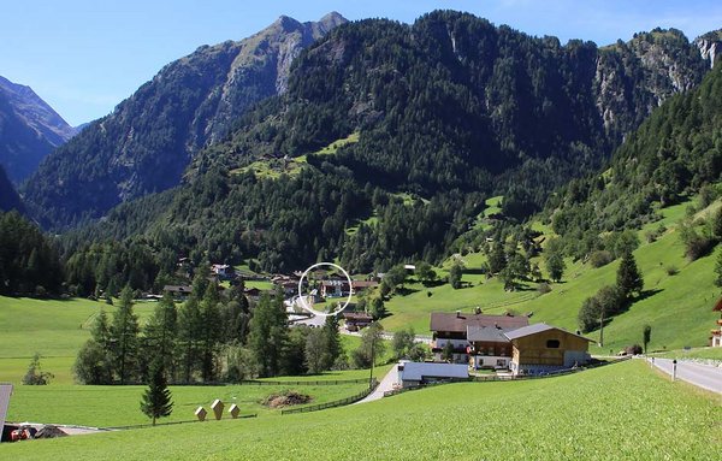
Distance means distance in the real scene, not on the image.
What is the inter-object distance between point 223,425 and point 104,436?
9744 millimetres

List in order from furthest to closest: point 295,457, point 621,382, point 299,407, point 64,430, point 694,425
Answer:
point 299,407 > point 64,430 > point 621,382 > point 295,457 > point 694,425

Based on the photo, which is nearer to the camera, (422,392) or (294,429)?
(294,429)

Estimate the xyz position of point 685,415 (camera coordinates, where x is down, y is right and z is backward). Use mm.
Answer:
(7527, 13173, -25562)

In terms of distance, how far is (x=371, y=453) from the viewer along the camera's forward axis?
26.8m

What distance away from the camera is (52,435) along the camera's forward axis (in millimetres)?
54594

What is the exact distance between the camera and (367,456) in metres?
26.0

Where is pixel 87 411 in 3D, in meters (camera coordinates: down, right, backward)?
(19.65, -29.80, -68.50)

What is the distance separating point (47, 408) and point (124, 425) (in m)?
11.9

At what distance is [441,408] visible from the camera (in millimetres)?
44906

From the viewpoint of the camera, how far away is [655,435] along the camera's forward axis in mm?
22938

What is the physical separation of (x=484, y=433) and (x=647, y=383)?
14270 millimetres

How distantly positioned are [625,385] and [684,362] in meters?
17.6

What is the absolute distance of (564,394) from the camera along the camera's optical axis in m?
39.6

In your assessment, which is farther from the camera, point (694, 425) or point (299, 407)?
point (299, 407)

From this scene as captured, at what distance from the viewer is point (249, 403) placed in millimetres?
74250

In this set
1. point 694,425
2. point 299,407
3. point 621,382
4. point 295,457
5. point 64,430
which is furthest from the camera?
point 299,407

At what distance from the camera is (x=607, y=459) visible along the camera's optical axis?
66.4ft

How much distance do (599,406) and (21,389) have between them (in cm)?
7358

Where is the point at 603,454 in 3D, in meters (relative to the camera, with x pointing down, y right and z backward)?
(7.48, 8.10, -21.03)

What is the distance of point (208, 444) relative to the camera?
38.8m

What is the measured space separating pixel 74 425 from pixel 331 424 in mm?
31693
